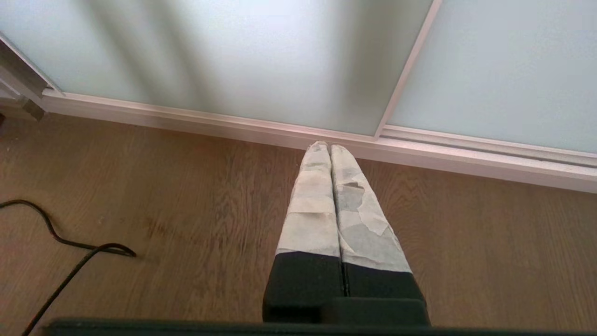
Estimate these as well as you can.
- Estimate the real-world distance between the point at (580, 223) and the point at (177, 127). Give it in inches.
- 45.1 in
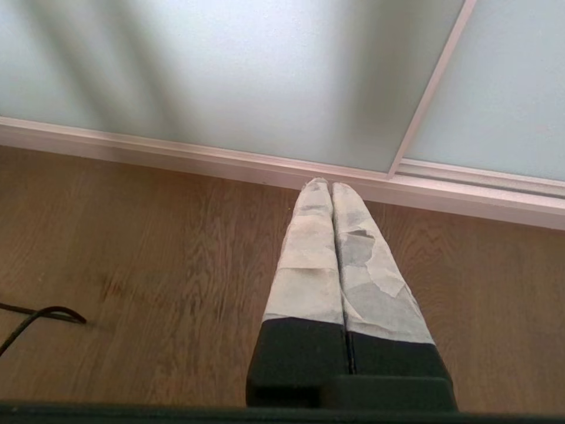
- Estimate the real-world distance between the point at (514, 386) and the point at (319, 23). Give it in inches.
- 28.4 in
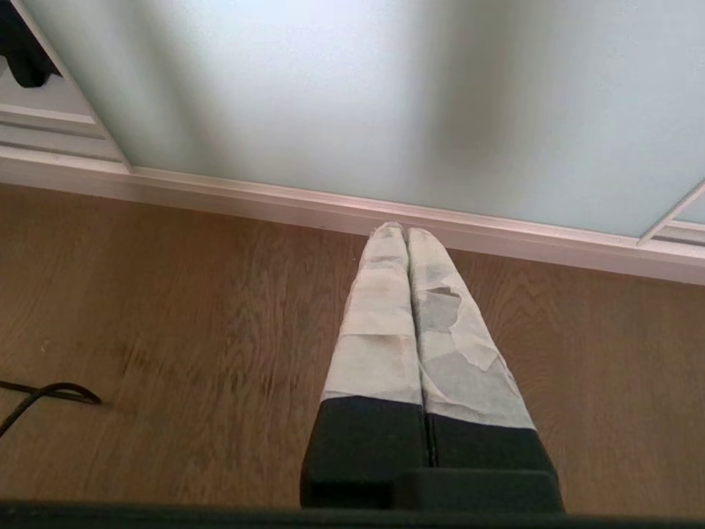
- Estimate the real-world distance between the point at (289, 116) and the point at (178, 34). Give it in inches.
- 6.3 in
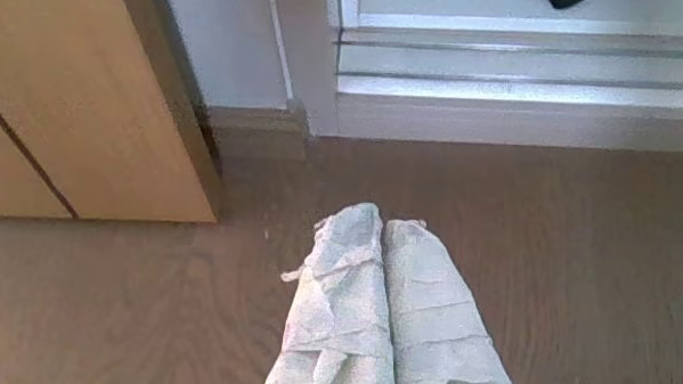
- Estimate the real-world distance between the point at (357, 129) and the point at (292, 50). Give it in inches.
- 6.0 in
